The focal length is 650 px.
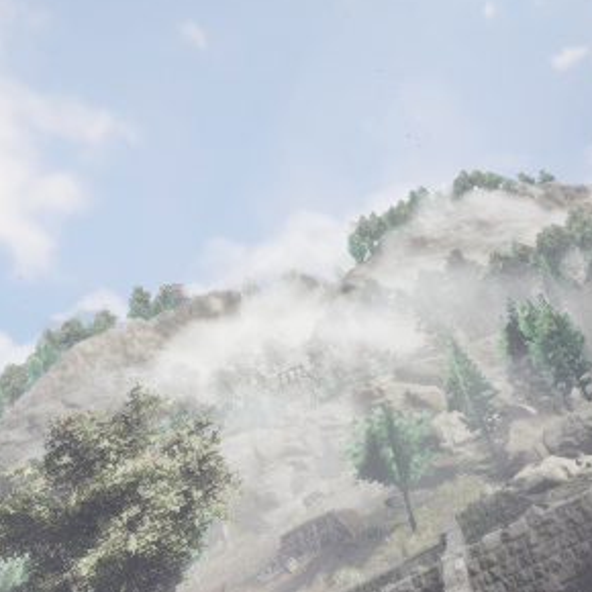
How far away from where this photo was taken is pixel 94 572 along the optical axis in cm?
2363

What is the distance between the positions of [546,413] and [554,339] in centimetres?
621

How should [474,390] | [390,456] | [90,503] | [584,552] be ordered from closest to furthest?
[584,552], [90,503], [390,456], [474,390]

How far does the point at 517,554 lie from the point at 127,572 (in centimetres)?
1332

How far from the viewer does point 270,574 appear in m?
59.1

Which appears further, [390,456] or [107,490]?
[390,456]

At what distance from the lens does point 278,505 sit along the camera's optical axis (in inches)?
3347

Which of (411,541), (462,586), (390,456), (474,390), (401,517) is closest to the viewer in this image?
(462,586)

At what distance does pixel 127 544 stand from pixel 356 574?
25473 millimetres

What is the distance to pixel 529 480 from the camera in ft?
149

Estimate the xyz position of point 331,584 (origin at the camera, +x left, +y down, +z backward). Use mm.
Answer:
(-3261, 19704, -50102)

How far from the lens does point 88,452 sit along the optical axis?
2984cm

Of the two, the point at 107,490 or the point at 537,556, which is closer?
the point at 537,556

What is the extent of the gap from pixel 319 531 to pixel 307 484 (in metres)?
20.3

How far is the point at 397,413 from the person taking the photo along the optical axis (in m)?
52.9

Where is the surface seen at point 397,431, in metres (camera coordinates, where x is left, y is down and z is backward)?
(-7.84, 9.62, -49.21)

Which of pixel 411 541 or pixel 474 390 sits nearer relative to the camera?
pixel 411 541

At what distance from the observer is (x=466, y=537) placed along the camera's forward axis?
27875 mm

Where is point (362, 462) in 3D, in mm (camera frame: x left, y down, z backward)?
(-5564, 12090, -51476)

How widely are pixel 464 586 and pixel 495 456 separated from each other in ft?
138

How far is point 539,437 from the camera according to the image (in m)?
53.1

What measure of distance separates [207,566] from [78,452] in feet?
185

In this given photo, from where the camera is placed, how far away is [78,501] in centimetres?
2484
